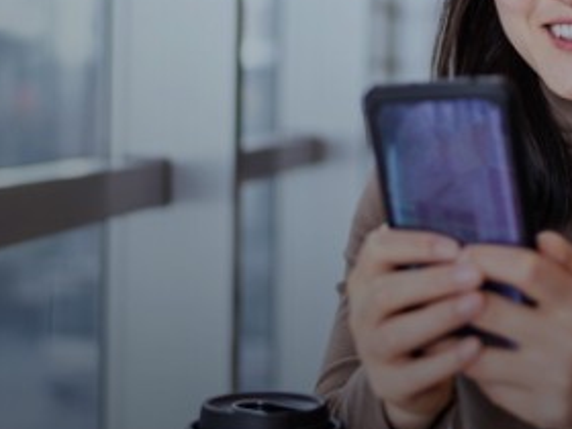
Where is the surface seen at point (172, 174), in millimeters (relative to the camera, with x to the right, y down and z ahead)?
(-166, -59, 2399)

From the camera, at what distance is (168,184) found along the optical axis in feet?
7.87

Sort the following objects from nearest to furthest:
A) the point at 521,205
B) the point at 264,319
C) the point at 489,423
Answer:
the point at 521,205
the point at 489,423
the point at 264,319

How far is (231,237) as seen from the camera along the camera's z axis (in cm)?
242

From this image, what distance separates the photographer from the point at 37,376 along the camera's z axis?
7.28ft

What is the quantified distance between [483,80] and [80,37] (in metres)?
1.48

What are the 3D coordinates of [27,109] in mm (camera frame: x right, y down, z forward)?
(-334, -137, 2122)

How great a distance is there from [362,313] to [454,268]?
90mm

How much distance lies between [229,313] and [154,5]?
1.54 ft

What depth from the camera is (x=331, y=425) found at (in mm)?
1107

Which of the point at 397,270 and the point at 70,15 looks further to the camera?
the point at 70,15

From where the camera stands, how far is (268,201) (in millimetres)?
3777

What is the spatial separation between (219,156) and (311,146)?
4.37 ft

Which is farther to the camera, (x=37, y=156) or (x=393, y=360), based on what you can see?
(x=37, y=156)

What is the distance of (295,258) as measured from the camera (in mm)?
3951

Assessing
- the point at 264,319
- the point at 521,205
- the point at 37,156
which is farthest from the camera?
the point at 264,319

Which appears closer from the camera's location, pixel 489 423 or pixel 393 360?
pixel 393 360

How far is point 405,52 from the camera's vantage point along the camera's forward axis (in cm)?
564

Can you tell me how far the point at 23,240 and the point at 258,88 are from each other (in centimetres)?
187

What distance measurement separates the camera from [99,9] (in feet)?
7.84

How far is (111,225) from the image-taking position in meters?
2.44

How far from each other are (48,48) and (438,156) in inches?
51.7

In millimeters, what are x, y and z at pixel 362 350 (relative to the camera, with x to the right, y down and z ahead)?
(49, 86, 1030)
